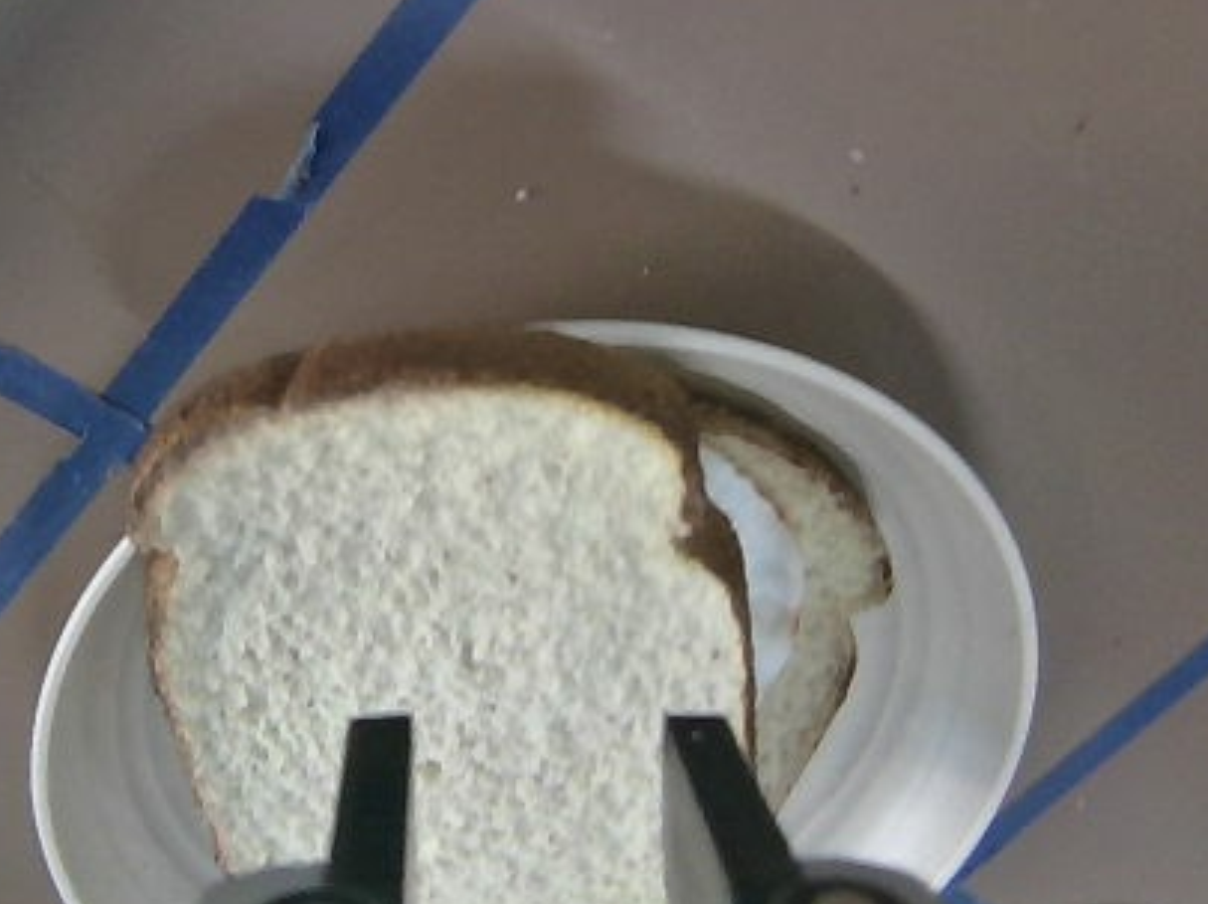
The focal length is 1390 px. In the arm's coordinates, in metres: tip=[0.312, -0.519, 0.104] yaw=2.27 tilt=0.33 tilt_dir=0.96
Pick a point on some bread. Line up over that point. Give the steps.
Bread: pixel (451, 526)
Where the gripper would land: (475, 511)
Error right in the picture ≈ -0.004 m
Error up in the picture ≈ -0.003 m
Picture right, in the arm's axes = (cos(yaw), sin(yaw)) = (cos(2.27), sin(2.27)) = (-0.644, 0.765)
Picture up, in the arm's axes = (-sin(yaw), cos(yaw)) = (-0.765, -0.644)
Move = error right · picture right + error up · picture up = -0.004 · (-0.644, 0.765) + (-0.003) · (-0.765, -0.644) = (0.005, -0.001) m
New position = tip + move = (0.312, -0.519) + (0.005, -0.001) = (0.317, -0.520) m
Distance to move = √(0.005² + (-0.001)²) = 0.005 m
Lined up before moving (within 0.02 m)? 0.005 < 0.02, so yes
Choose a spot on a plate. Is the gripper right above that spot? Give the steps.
Plate: pixel (902, 786)
Where the gripper would land: (475, 511)
Error right in the picture ≈ 0.097 m
Error up in the picture ≈ -0.105 m
Picture right, in the arm's axes = (cos(yaw), sin(yaw)) = (cos(2.27), sin(2.27)) = (-0.644, 0.765)
Picture up, in the arm's axes = (-sin(yaw), cos(yaw)) = (-0.765, -0.644)
Move = error right · picture right + error up · picture up = 0.097 · (-0.644, 0.765) + (-0.105) · (-0.765, -0.644) = (0.018, 0.142) m
New position = tip + move = (0.312, -0.519) + (0.018, 0.142) = (0.330, -0.377) m
Distance to move = √(0.018² + 0.142²) = 0.143 m
Lined up (within 0.02 m)? 0.143 ≥ 0.02, so no
